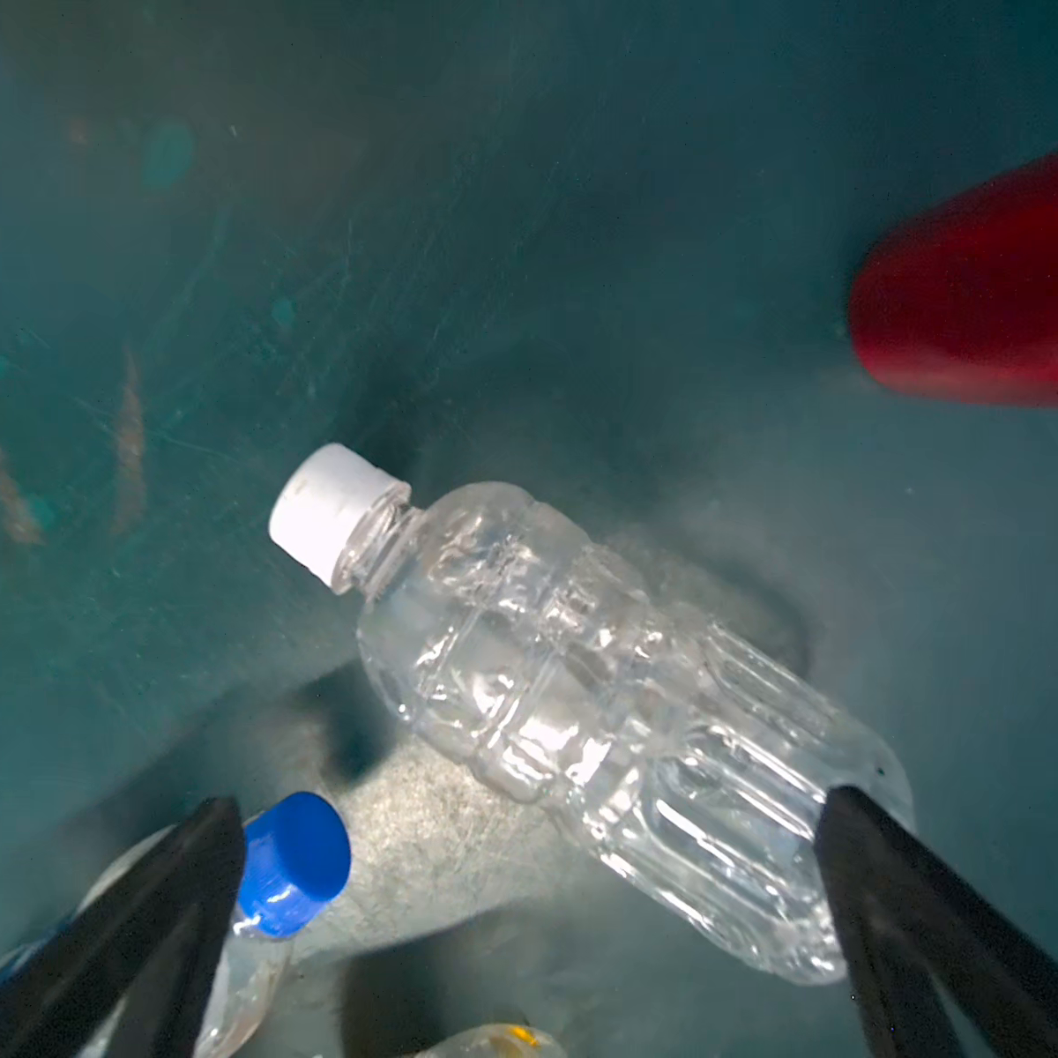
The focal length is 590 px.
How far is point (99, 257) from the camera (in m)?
0.18
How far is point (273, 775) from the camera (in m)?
0.20
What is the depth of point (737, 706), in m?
0.14
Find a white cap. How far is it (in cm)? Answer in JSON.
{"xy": [330, 494], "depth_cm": 14.3}
